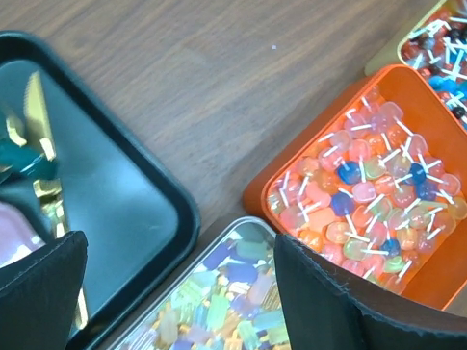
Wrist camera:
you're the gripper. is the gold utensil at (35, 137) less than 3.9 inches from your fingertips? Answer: no
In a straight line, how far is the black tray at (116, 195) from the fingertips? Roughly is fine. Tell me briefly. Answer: I estimate 8 inches.
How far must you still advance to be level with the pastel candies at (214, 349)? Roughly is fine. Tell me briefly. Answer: Roughly 1 inch ahead of the tips.
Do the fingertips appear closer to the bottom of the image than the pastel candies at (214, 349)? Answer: No.
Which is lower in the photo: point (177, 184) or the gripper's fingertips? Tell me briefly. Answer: The gripper's fingertips are lower in the photo.
